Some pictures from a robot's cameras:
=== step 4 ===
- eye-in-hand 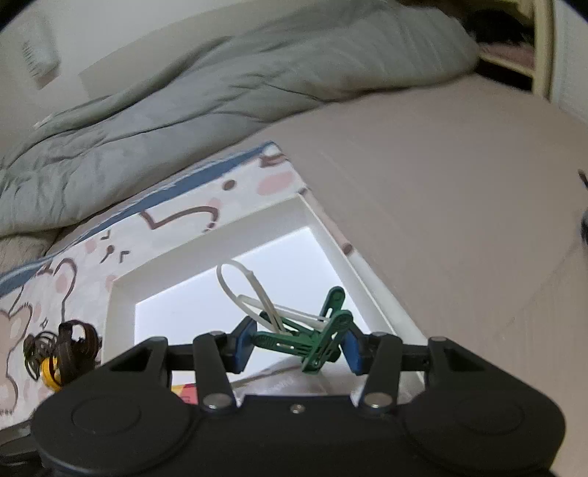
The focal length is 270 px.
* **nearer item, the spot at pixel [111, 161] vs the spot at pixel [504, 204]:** the spot at pixel [504, 204]
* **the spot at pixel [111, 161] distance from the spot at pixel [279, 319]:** 25.8 in
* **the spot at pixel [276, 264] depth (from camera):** 12.1 in
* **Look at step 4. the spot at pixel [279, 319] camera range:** 5.0 in
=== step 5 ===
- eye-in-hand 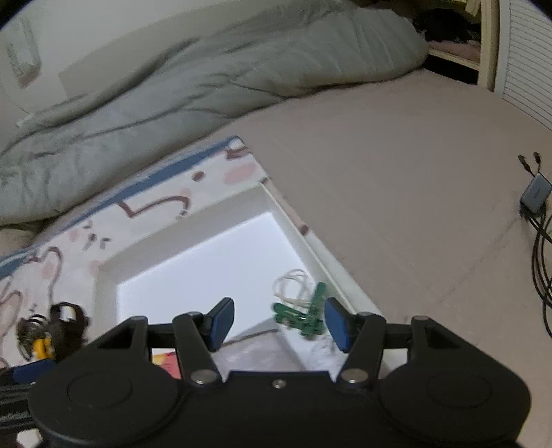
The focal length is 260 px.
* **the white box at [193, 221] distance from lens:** 12.7 in
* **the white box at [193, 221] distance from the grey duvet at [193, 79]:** 18.7 in
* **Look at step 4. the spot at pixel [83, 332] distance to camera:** 9.7 in
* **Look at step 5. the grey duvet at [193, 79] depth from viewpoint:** 21.8 in
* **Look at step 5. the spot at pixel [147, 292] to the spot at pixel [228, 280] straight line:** 4.6 in
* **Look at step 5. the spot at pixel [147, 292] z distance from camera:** 12.0 in
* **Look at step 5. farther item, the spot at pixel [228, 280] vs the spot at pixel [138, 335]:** the spot at pixel [228, 280]
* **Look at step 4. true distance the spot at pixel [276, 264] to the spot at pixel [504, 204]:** 12.8 in
